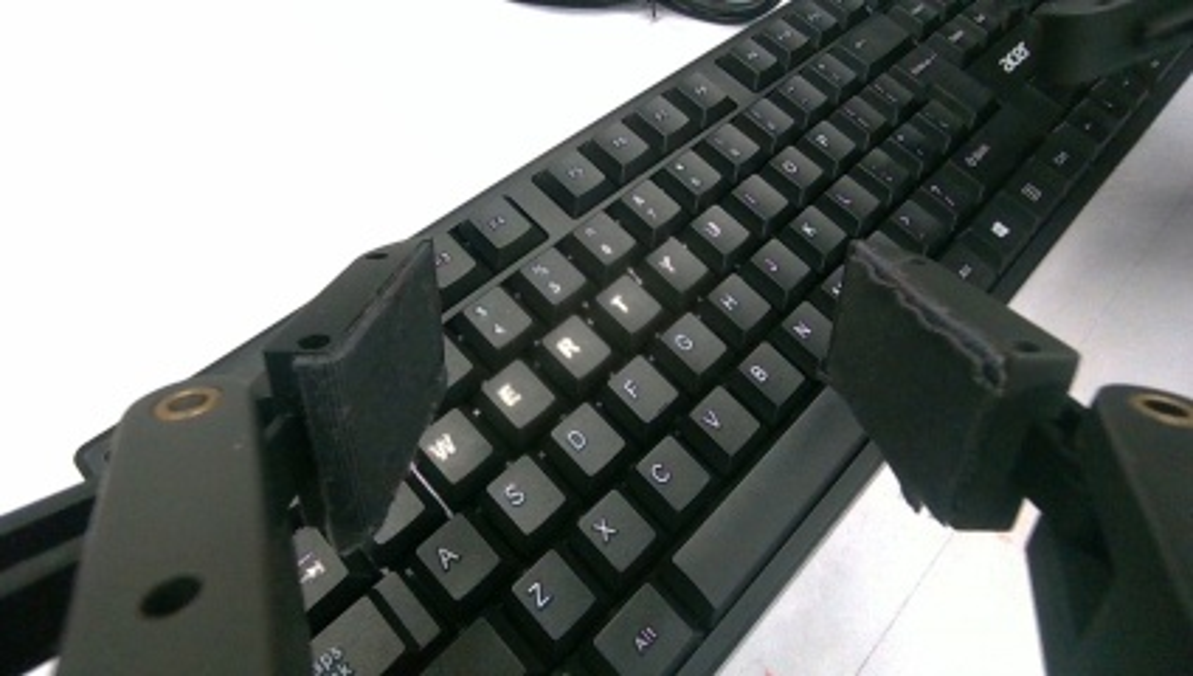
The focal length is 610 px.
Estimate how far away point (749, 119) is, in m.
0.20
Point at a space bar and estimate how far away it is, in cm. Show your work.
Location: (718, 559)
Edge pixels: (740, 484), (791, 528)
Apparent size = √((791 - 740)² + (528 - 484)²) = 67 px
Actual size ≈ 1.5 cm
Depth = focal length × actual size / apparent size = 610 × 1.5 / 67 = 13.7 cm
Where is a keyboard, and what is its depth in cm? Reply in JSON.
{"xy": [648, 460], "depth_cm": 14.2}
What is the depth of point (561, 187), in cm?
17.5
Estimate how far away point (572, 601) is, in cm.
12.7
